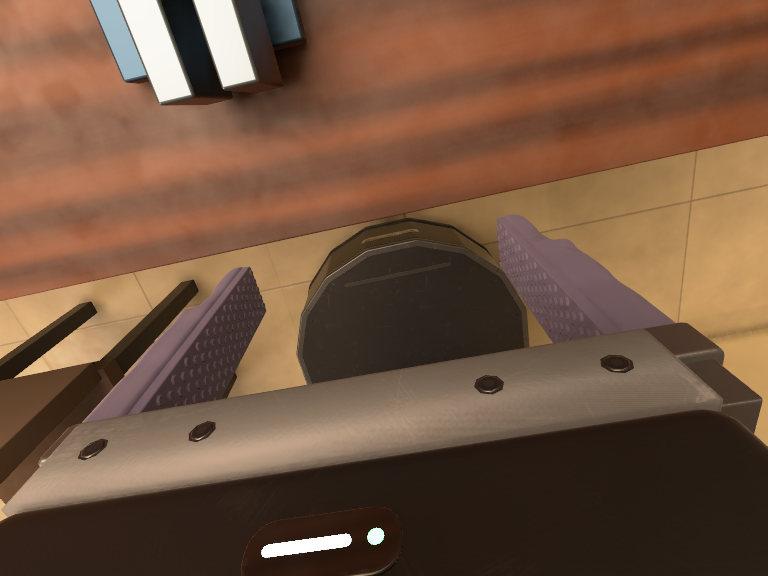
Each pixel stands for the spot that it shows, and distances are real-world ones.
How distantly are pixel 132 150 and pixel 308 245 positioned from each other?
869mm

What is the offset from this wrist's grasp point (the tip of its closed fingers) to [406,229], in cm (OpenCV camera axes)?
(5.9, -13.3, 80.9)

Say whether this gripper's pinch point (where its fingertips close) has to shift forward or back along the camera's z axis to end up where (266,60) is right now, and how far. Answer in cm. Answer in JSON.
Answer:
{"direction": "forward", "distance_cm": 4.4}

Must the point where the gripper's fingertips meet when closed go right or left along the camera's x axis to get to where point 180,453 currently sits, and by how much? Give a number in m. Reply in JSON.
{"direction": "left", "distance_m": 0.030}

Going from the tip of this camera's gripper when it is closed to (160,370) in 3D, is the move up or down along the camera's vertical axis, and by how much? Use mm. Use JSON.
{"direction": "down", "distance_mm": 33}

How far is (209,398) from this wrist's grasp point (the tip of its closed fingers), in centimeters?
8.8

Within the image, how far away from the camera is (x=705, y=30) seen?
0.909 feet

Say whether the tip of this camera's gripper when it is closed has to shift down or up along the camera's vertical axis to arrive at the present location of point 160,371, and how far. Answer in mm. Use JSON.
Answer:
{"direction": "down", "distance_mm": 33}

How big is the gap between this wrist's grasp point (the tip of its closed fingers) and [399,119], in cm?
15.6

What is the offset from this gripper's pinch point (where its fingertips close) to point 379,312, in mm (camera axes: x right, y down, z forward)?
(-7, 69, 793)

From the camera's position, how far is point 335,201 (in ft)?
1.04

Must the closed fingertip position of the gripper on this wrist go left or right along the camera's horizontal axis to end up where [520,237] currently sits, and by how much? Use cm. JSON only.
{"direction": "right", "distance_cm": 5.4}

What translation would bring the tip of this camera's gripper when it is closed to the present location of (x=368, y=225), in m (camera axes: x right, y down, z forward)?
(-0.040, -0.166, 0.960)

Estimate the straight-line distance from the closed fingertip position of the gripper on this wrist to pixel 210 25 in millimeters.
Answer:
140

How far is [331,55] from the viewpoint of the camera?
0.28 metres

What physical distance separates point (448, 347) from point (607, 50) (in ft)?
2.66

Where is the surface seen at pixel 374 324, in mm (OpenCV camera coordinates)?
(-23, 89, 992)

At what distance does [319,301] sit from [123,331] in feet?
2.37

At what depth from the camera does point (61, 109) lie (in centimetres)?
28.3

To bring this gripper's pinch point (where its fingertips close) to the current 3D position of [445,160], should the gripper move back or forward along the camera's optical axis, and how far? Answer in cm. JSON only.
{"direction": "forward", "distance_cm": 12.1}
